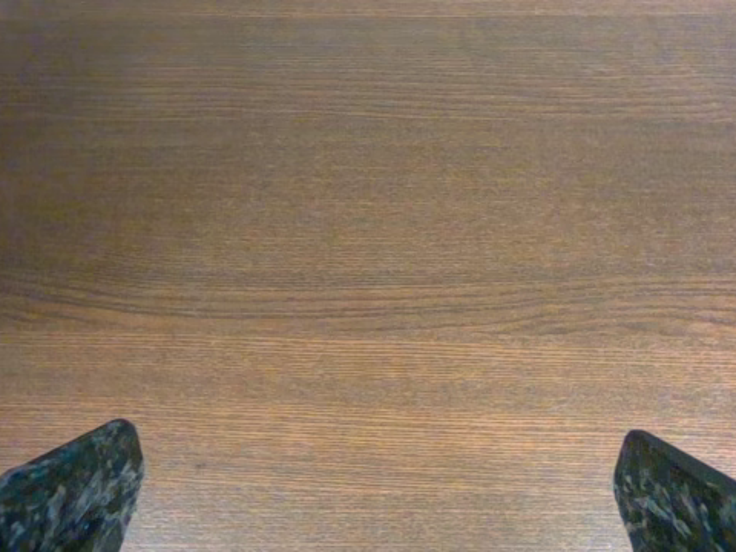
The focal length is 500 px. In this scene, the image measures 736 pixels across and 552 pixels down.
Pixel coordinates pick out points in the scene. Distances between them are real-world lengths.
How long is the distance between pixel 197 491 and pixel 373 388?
0.127 meters

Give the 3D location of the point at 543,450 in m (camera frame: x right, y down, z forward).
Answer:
(0.110, 0.109, 0.306)

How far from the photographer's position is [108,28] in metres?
0.447

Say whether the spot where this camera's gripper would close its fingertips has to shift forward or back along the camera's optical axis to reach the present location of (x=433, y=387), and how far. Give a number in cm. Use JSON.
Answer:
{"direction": "forward", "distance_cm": 22.9}

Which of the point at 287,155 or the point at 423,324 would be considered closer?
the point at 423,324

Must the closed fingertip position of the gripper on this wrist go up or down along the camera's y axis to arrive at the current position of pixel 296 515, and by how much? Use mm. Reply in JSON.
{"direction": "down", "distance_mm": 113}

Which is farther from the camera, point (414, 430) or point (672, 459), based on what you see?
point (414, 430)

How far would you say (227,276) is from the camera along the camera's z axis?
0.360m

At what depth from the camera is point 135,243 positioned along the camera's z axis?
0.374 meters

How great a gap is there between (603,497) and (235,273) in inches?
11.09

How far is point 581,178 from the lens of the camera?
1.195 feet

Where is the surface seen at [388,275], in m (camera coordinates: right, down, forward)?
(0.015, -0.001, 0.351)

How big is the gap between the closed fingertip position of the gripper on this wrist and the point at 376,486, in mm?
233

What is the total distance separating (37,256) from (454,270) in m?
0.307

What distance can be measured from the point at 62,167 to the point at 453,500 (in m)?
0.382

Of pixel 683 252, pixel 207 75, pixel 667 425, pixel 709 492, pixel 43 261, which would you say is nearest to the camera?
pixel 709 492

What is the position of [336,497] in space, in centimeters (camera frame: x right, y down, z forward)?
(-1.9, 13.7, 30.7)

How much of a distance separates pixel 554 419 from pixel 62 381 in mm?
328

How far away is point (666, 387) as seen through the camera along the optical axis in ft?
1.023

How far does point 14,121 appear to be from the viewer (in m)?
0.420

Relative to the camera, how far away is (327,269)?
356 millimetres

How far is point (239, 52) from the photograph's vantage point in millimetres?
427

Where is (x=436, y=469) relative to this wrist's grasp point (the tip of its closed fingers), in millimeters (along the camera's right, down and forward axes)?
(40, 87, 212)

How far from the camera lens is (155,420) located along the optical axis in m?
0.330

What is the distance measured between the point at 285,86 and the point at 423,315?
0.223 m

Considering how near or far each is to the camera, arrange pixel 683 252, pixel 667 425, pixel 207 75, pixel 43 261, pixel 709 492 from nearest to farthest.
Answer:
pixel 709 492
pixel 667 425
pixel 683 252
pixel 43 261
pixel 207 75
